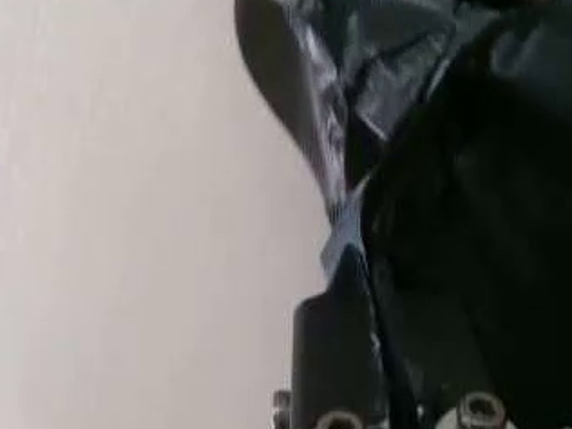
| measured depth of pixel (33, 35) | 27cm. |
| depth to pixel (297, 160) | 23cm. |
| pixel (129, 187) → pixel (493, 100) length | 19cm. |
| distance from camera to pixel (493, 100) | 14cm. |
